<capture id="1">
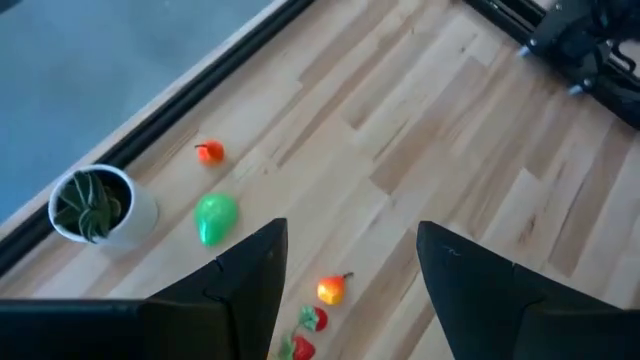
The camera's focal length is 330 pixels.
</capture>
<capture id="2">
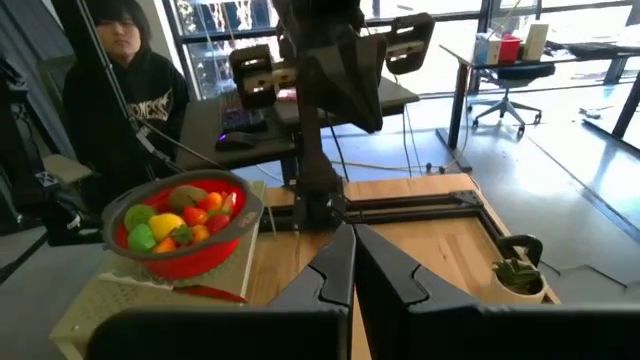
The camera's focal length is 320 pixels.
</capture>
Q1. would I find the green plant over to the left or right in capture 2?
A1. Right

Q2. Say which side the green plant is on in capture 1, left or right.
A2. Left

